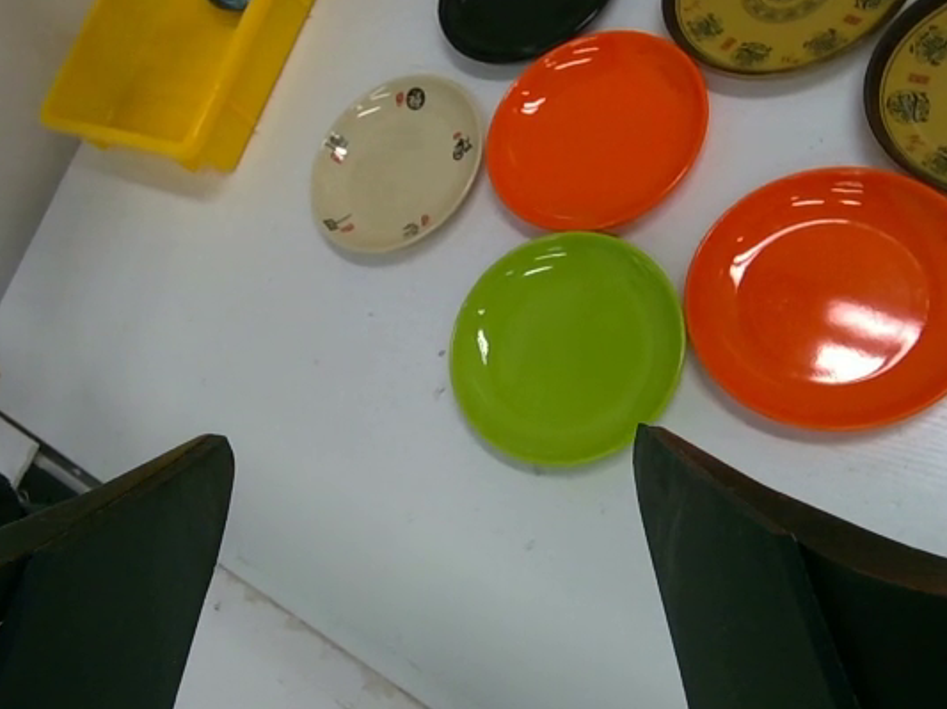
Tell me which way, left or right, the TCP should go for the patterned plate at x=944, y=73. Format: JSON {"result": "right"}
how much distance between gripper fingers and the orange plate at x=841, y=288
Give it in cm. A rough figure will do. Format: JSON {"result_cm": 32}
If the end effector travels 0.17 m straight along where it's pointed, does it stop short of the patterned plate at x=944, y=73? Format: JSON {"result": true}
